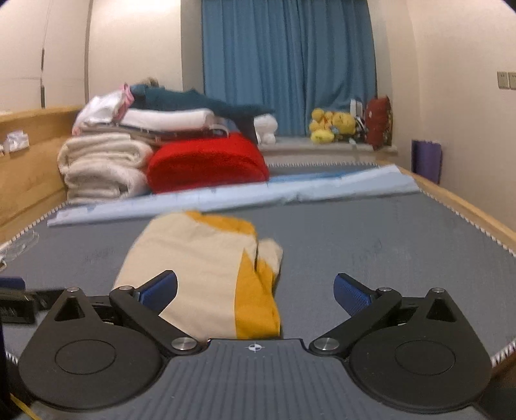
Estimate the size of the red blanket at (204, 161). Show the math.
Actual size ≈ 54.7 cm
Opposite edges: (146, 168), (262, 155)
Size in pixels = √((262 − 146)² + (168 − 155)²) = 117 px
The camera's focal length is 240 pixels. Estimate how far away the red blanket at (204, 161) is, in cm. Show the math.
Distance from the camera = focal length × actual size ÷ size in pixels = 240 × 54.7 ÷ 117 = 112.2 cm
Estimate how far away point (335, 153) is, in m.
1.493
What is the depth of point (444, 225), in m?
0.649
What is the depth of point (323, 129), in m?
1.559
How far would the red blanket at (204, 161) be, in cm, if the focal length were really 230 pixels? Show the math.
Distance from the camera = focal length × actual size ÷ size in pixels = 230 × 54.7 ÷ 117 = 107.5 cm
